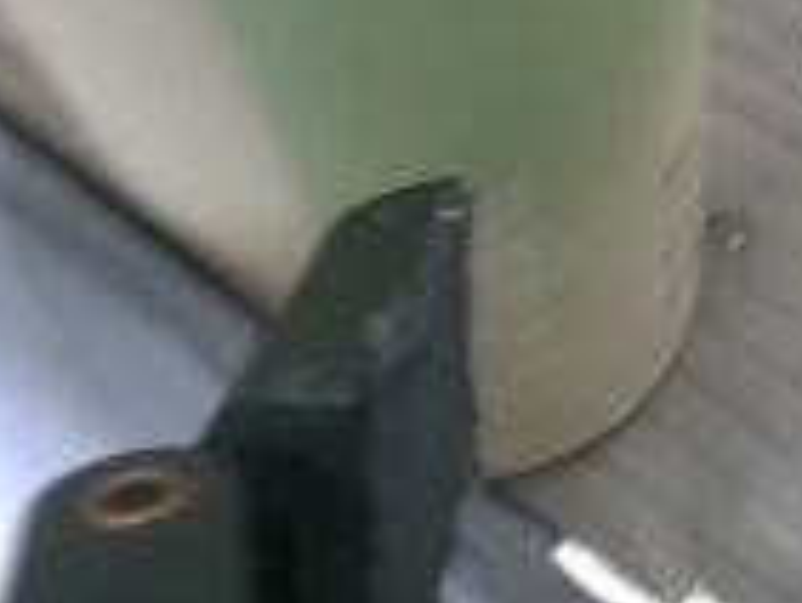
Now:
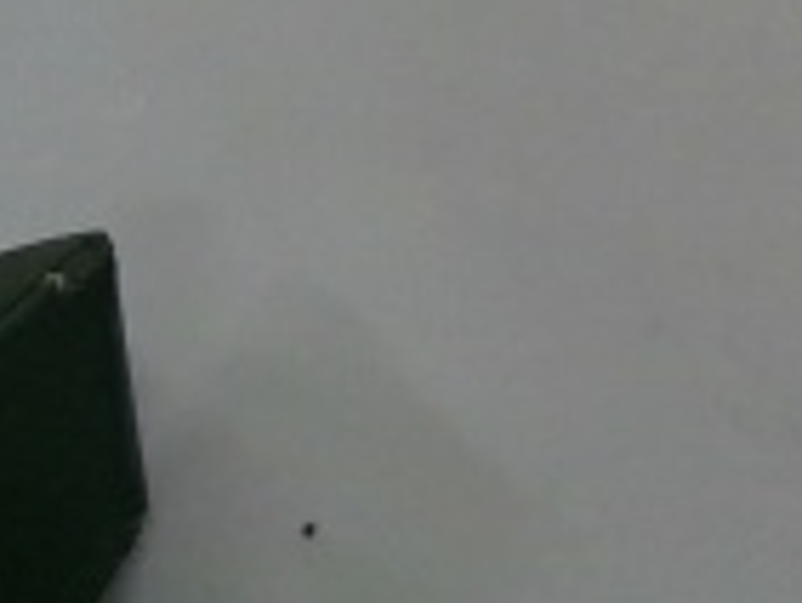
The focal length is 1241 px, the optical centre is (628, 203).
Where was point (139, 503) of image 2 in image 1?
on the gripper
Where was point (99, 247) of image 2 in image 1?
on the gripper
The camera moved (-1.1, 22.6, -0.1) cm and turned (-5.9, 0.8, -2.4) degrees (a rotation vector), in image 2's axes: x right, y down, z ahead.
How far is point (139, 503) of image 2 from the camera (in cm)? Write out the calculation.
In image 1: it moves with the camera, so can't triangulate
Depth: about 9.4 cm
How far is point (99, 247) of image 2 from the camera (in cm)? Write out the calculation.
In image 1: it moves with the camera, so can't triangulate
Depth: about 8.1 cm
